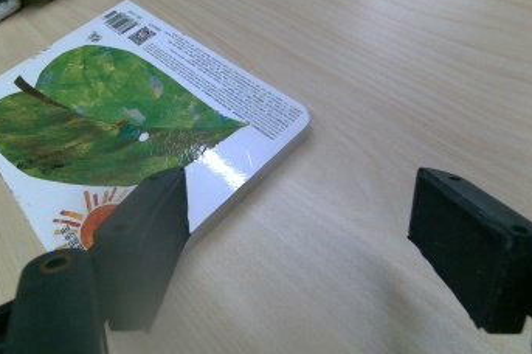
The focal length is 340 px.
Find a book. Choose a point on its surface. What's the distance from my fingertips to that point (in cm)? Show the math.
Where the fingertips would meet: pixel (295, 193), depth: about 11.2 cm
Book: pixel (126, 104), depth: about 18.2 cm
Forward = object depth - fingertip depth = 18.2 - 11.2 = 7.0 cm
Right of the fingertips: about -8.6 cm
Down from the fingertips: about -4.3 cm
Straight-line distance = sqrt(forward^2 + right^2 + down^2) = sqrt(7.0^2 + (-8.6)^2 + (-4.3)^2) = 11.9 cm
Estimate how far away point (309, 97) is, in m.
0.184
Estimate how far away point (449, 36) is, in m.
0.195
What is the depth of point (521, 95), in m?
0.164
